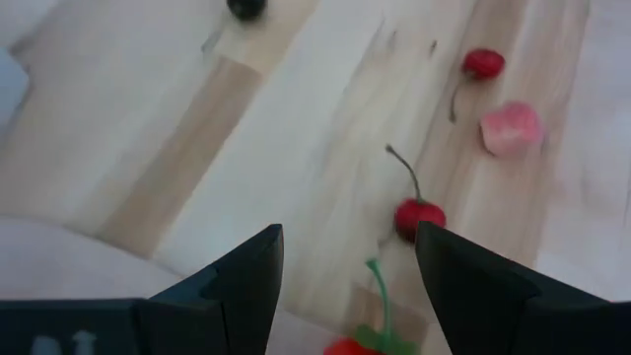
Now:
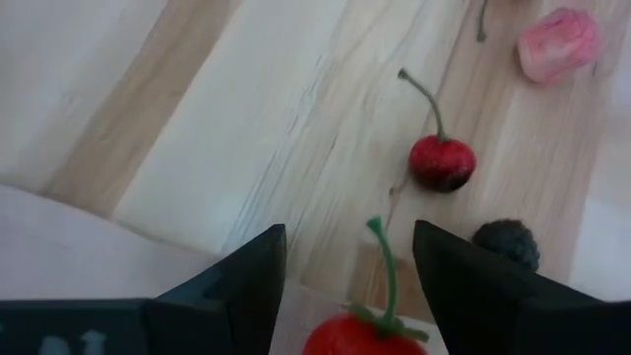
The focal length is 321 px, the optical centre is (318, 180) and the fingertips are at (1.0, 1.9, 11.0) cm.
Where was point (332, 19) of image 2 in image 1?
[334, 99]
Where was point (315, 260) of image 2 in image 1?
[315, 299]
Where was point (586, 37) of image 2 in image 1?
[529, 126]
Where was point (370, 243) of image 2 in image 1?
[362, 285]
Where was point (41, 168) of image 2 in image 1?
[96, 216]
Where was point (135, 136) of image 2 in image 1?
[174, 191]
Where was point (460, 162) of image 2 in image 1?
[434, 220]
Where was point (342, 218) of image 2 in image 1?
[339, 264]
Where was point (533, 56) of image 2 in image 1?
[492, 137]
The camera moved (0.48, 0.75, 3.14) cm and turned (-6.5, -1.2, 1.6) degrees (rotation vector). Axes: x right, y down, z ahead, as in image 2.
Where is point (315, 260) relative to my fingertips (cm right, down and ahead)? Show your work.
Same point in image 1: (315, 299)
Lens distortion: small, but there's too little parallax to triangulate reliably
Depth ≈ 12.1 cm
Right of the camera = (x − centre x) × depth / focal length = (315 − 318) × 12.1 / 321 = -0.1 cm
Down from the camera = (y − centre y) × depth / focal length = (260 − 180) × 12.1 / 321 = 3.0 cm
Offset = (right, down, depth) − fingertips = (-0.1, 3.0, 12.1) − (1.0, 1.9, 11.0) = (-1.1, 1.1, 1.1) cm
Is that point where the fingertips would close? maybe
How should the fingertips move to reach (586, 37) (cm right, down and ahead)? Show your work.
Same point in image 1: (529, 126)
Lens distortion: small
Without the rotation = (529, 126) rotated by (6.5, 1.2, -1.6) degrees = (543, 80)
Disparity in x = 543 − 586 = -43 px
Pixels from centre = 543 − 318 = 225 px
Depth = (focal length × move right − pixels from centre × move ahead) / disparity = (321 × 0.48 − 225 × 3.14) / (-43) = (154.08 − 706.5) / (-43) = -552.42 / (-43) = 12.8 cm
Right of the camera = (x − centre x) × depth / focal length = (586 − 318) × 12.8 / 321 = 10.7 cm
Down from the camera = (y − centre y) × depth / focal length = (37 − 180) × 12.8 / 321 = -5.7 cm
Offset = (right, down, depth) − fingertips = (10.7, -5.7, 12.8) − (1.0, 1.9, 11.0) = (9.7, -7.6, 1.8) cm
Is that point where the fingertips would close? no
